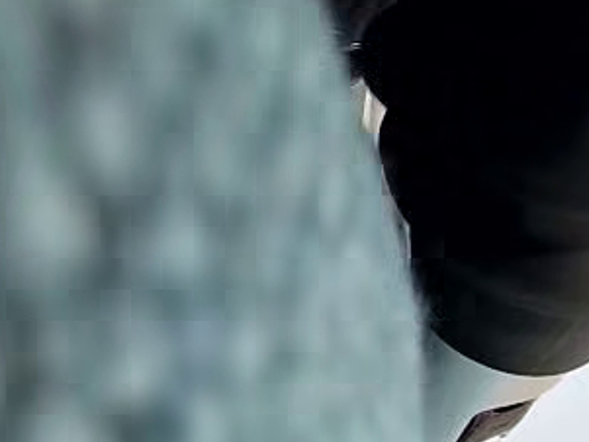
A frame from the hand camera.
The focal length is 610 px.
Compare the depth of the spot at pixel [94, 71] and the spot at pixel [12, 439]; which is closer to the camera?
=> spot at pixel [12, 439]
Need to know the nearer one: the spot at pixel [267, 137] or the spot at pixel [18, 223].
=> spot at pixel [18, 223]
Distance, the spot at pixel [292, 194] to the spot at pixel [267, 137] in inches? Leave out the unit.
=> 0.4
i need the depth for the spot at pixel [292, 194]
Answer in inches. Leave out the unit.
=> 4.3
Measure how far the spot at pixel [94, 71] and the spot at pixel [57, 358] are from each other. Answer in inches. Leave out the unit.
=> 1.7
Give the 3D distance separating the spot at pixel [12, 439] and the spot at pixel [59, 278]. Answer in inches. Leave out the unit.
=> 0.9
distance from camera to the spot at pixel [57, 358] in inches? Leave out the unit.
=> 3.1
